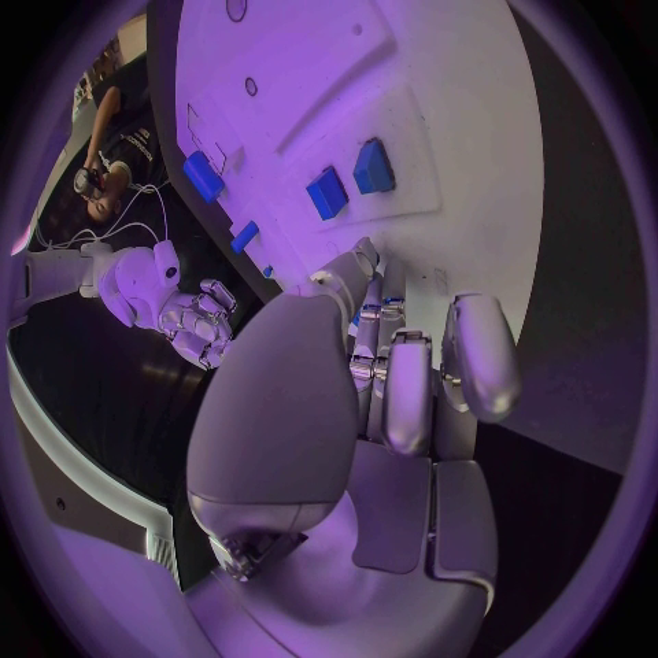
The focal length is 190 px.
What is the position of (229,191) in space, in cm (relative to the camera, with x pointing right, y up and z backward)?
(-14.8, 16.4, -22.1)

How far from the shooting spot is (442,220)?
92 millimetres

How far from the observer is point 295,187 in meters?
0.14

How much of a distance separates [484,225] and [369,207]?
0.07 metres

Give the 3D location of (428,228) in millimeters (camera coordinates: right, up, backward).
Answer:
(61, 52, -101)

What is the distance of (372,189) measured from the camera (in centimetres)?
8.5

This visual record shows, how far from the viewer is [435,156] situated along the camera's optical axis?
0.07m

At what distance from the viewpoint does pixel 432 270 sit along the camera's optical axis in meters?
0.12

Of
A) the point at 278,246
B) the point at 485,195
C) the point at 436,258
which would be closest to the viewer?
the point at 485,195

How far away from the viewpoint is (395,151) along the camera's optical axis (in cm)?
8.0

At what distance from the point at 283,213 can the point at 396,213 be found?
0.421ft

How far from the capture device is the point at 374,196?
10.8 cm

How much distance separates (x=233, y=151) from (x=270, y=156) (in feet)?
0.15

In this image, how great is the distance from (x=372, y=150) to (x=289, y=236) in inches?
5.88

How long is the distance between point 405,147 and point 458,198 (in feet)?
0.12

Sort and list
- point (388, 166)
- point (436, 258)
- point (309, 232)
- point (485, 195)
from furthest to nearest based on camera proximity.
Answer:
1. point (309, 232)
2. point (436, 258)
3. point (388, 166)
4. point (485, 195)

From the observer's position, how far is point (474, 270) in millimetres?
97

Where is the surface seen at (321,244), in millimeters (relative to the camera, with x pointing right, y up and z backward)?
(-10, 72, -185)

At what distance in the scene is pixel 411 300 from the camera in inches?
6.26

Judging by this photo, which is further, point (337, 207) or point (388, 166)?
point (337, 207)

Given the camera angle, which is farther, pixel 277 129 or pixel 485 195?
pixel 277 129

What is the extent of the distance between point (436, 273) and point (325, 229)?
101mm
